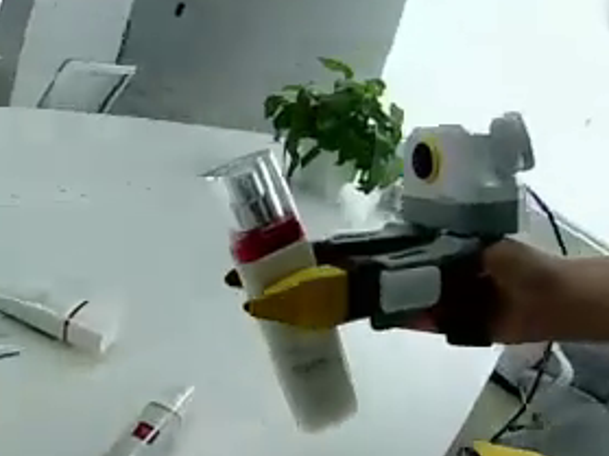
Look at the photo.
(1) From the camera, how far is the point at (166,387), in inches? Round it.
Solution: About 14 in.
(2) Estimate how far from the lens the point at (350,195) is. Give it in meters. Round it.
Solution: I'd estimate 1.34 m.
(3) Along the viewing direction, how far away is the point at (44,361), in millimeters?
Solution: Around 318 mm.
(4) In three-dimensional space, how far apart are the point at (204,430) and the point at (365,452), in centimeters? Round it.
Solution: Just about 15 cm.
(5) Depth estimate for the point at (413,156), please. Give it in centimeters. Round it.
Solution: 29 cm, roughly.
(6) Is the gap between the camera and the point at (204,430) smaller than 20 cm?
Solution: nope
